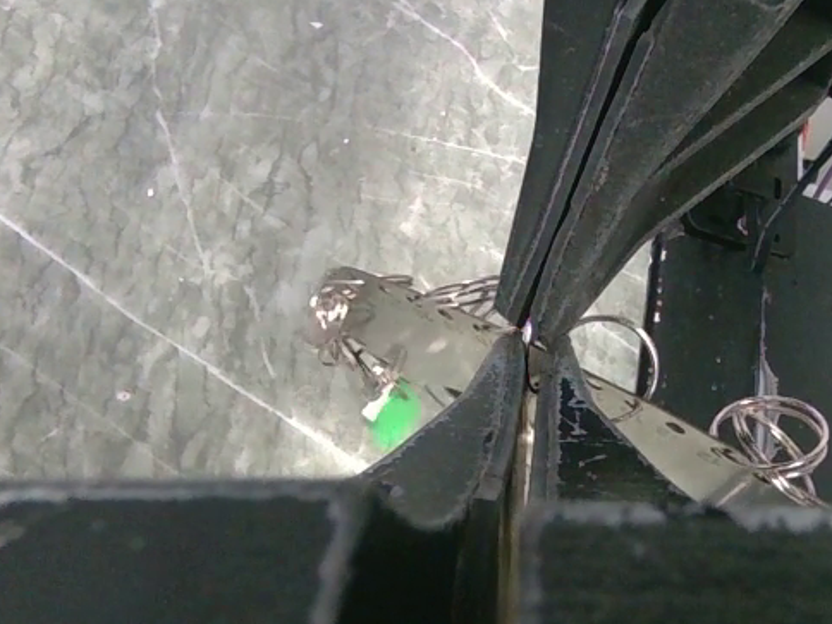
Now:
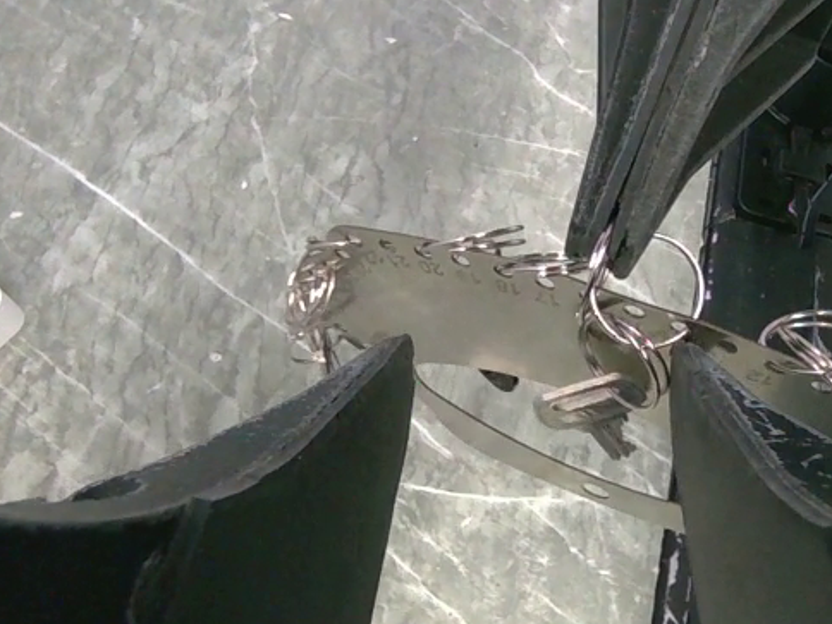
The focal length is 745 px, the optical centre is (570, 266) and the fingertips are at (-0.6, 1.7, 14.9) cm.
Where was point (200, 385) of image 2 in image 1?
[106, 430]
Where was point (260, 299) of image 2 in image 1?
[174, 328]
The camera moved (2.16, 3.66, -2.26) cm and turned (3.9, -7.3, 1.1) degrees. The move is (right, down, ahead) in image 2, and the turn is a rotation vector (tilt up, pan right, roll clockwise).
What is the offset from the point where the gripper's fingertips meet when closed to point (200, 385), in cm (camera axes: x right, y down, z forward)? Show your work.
Match in image 1: (106, 430)
Lens distortion: small
With the camera's turn undone = (106, 430) rotated by (-3.9, 7.3, -1.1) degrees = (226, 479)
Shift in y = 479 - 385 = 94 px
Pixels from centre = 479 - 266 = 213 px
Depth = (focal length · move down - pixels from centre · move ahead) / shift = (745 · 3.66 - 213 · (-2.26)) / 94 = (2726.7 - (-481.38)) / 94 = 3208.08 / 94 = 34.1 cm
Right of the camera ≈ -17.1 cm
Down from the camera ≈ 5.5 cm
From the fingertips = (right, down, depth) - fingertips = (-17.1, 5.5, 34.1) - (-0.6, 1.7, 14.9) = (-16.5, 3.8, 19.2) cm
Would closing now pinch that exact spot? no
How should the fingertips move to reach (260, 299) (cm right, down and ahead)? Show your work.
Match in image 1: (174, 328)
Lens distortion: small
With the camera's turn undone = (174, 328) rotated by (-3.9, 7.3, -1.1) degrees = (288, 381)
Shift in y = 381 - 299 = 82 px
Pixels from centre = 381 - 266 = 115 px
Depth = (focal length · move down - pixels from centre · move ahead) / shift = (745 · 3.66 - 115 · (-2.26)) / 82 = (2726.7 - (-259.9)) / 82 = 2986.6 / 82 = 36.4 cm
Right of the camera = (x - centre x) · depth / focal length = (260 - 570) · 36.4 / 745 = -15.1 cm
Down from the camera = (y - centre y) · depth / focal length = (299 - 266) · 36.4 / 745 = 1.6 cm
From the fingertips = (right, down, depth) - fingertips = (-15.1, 1.6, 36.4) - (-0.6, 1.7, 14.9) = (-14.5, -0.1, 21.5) cm
Would closing now pinch that exact spot? no
